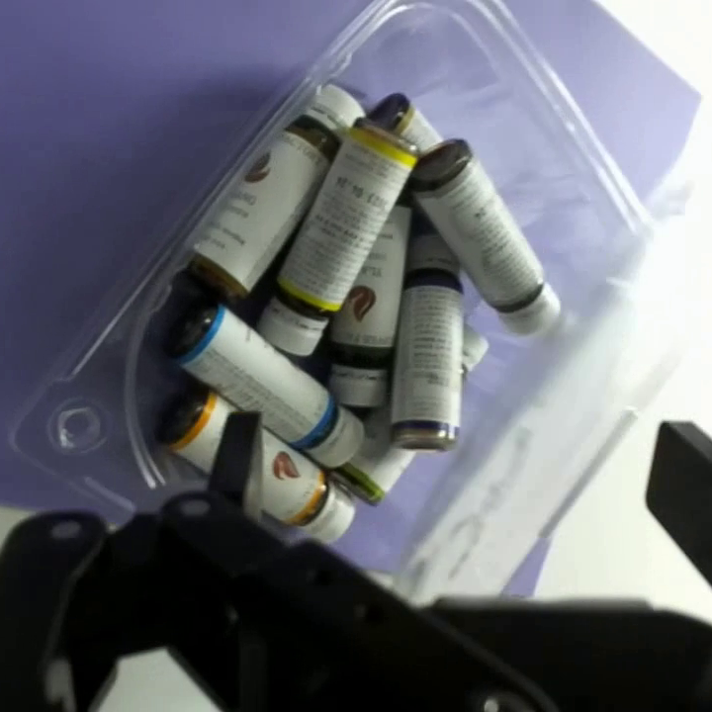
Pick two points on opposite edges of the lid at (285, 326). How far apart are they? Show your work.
Real size ~ 2.1 cm
Edge pixels: (261, 316), (319, 341)
Apparent size = sqrt((319 - 261)**2 + (341 - 316)**2) = 63 px
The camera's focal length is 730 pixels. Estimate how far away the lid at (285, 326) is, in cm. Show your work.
Depth = focal length * real size / apparent size = 730 * 2.1 / 63 = 24.3 cm
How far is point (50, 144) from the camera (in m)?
0.22
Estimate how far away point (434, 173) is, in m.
0.24
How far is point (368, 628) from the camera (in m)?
0.08
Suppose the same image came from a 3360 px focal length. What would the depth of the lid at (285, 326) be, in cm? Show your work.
Depth = focal length * real size / apparent size = 3360 * 2.1 / 63 = 112.0 cm
